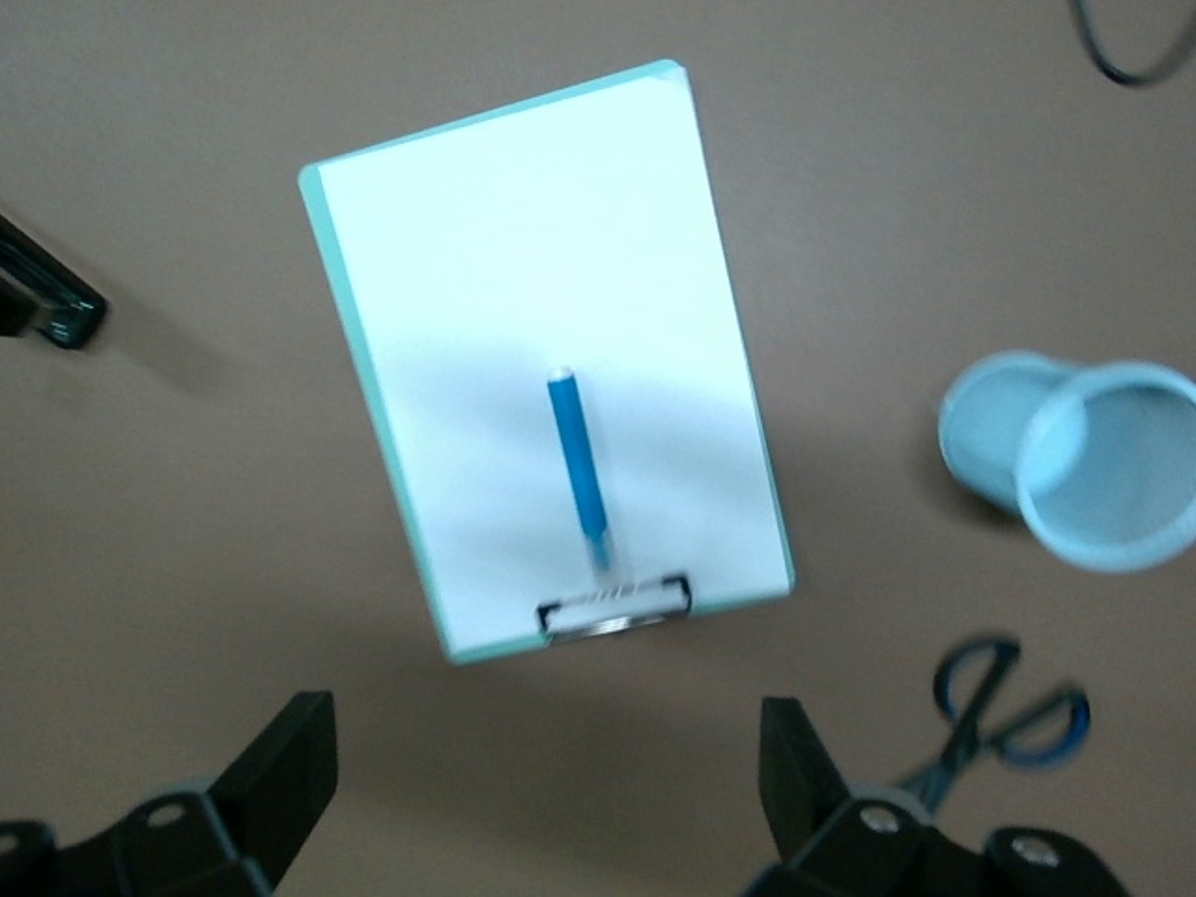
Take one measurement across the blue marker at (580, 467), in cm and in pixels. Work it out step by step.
Physical size ≈ 12.4 cm
Edge pixels: (558, 368), (604, 569)
Size in the image = √((604 − 558)² + (569 − 368)²) = 206 px
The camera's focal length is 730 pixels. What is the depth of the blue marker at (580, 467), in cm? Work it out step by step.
Depth = focal length × physical size / size in the image = 730 × 12.4 / 206 = 43.9 cm
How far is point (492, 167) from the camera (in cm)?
40.1
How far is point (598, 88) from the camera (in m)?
0.390
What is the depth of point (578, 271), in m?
0.409
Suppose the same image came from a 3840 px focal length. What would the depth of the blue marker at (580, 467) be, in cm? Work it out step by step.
Depth = focal length × physical size / size in the image = 3840 × 12.4 / 206 = 231.1 cm
